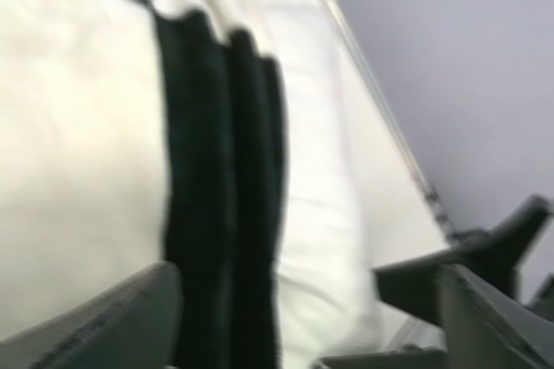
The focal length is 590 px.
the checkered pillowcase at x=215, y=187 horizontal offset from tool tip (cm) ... left 4.3
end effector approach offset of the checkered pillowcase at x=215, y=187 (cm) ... 7.4
